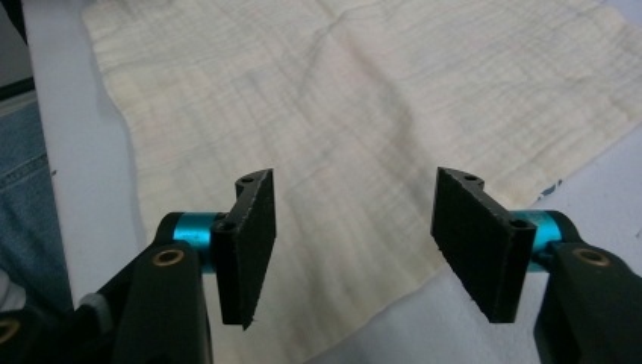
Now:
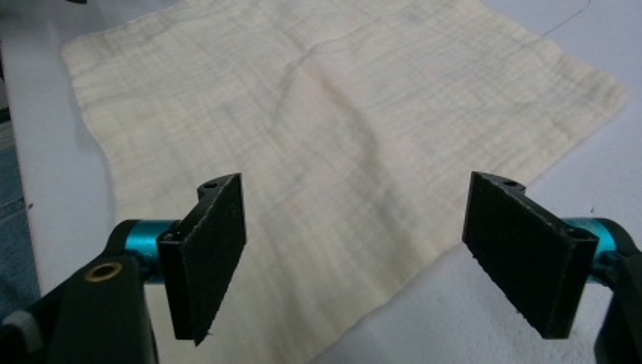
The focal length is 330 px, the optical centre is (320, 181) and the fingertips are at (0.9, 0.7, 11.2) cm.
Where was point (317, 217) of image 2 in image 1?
[345, 195]
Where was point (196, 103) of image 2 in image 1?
[219, 71]
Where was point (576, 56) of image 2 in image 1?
[639, 27]
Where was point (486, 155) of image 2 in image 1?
[533, 135]
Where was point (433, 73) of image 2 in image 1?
[475, 43]
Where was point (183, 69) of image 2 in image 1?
[206, 34]
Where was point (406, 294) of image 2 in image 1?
[439, 282]
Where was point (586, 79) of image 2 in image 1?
out of view
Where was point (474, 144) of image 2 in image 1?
[519, 123]
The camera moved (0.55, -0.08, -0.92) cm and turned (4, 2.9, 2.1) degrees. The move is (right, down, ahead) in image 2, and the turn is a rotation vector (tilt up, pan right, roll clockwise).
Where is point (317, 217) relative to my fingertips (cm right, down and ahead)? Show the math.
Match in image 1: (345, 195)
Lens distortion: small
Corrected for the turn = (345, 195) rotated by (-4, -2.9, -2.1) degrees = (329, 217)
Disparity in x = 329 − 317 = 12 px
Pixels from centre = 329 − 320 = 9 px
Depth = (focal length × move right − pixels from centre × move ahead) ÷ disparity = (330 × 0.55 − 9 × (-0.92)) ÷ 12 = (181.5 − (-8.28)) ÷ 12 = 189.78 ÷ 12 = 15.8 cm
Right of the camera = (x − centre x) × depth ÷ focal length = (317 − 320) × 15.8 ÷ 330 = -0.1 cm
Down from the camera = (y − centre y) × depth ÷ focal length = (217 − 181) × 15.8 ÷ 330 = 1.7 cm
From the fingertips = (right, down, depth) − fingertips = (-0.1, 1.7, 15.8) − (0.9, 0.7, 11.2) = (-1.0, 1.0, 4.6) cm
Would the fingertips close on that exact spot? no
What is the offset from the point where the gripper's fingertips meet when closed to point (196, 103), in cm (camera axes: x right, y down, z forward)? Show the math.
Match in image 1: (219, 71)
Lens distortion: small
Corrected for the turn = (219, 71) rotated by (-4, -2.9, -2.1) degrees = (199, 98)
Disparity in y = 98 − 103 = -5 px, too small to triangulate
Estimated depth ≈ 20.7 cm
Right of the camera = (x − centre x) × depth ÷ focal length = (196 − 320) × 20.7 ÷ 330 = -7.8 cm
Down from the camera = (y − centre y) × depth ÷ focal length = (103 − 181) × 20.7 ÷ 330 = -4.9 cm
From the fingertips = (right, down, depth) − fingertips = (-7.8, -4.9, 20.7) − (0.9, 0.7, 11.2) = (-8.7, -5.6, 9.5) cm
Would the fingertips close on that exact spot? no
